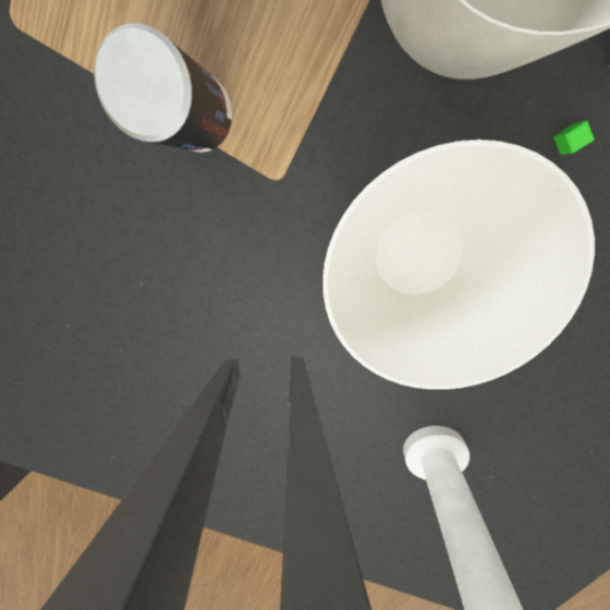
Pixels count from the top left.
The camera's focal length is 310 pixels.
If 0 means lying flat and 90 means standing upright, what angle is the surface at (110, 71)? 0°
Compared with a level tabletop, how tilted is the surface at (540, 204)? 67°
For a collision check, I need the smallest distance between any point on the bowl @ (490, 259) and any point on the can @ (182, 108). 141 millimeters
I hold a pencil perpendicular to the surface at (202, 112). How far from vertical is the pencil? 90°
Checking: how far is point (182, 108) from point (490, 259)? 318 millimeters
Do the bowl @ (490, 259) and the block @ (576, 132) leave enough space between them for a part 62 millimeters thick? yes
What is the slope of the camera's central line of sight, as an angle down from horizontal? 67°
